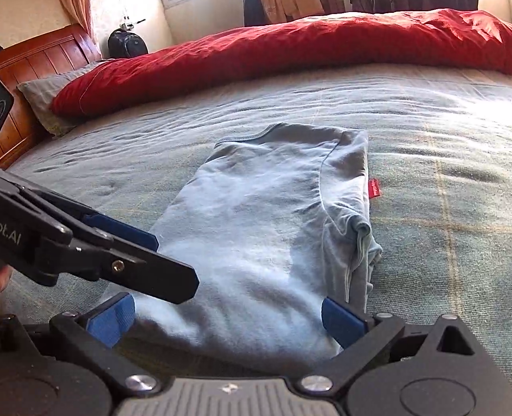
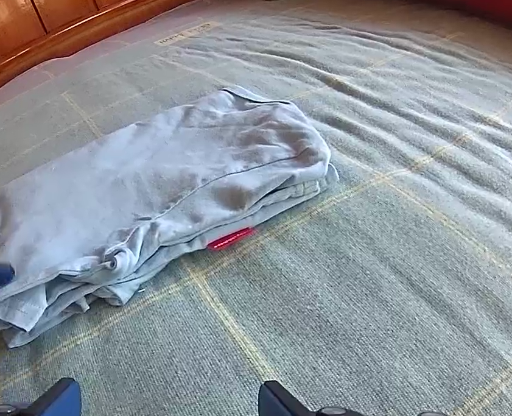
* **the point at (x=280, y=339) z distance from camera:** 9 inches
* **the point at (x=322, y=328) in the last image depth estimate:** 9 inches
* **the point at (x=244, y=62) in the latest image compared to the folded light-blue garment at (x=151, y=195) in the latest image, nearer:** the folded light-blue garment at (x=151, y=195) in the latest image
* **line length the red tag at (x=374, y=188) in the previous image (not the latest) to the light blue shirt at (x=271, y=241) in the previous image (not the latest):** 4 inches
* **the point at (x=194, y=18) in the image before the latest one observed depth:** 91 inches
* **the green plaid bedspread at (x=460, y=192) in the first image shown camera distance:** 9 inches
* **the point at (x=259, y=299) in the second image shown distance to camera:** 10 inches
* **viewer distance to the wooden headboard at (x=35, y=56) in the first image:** 44 inches
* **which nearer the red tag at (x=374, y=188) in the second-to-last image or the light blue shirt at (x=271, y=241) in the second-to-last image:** the light blue shirt
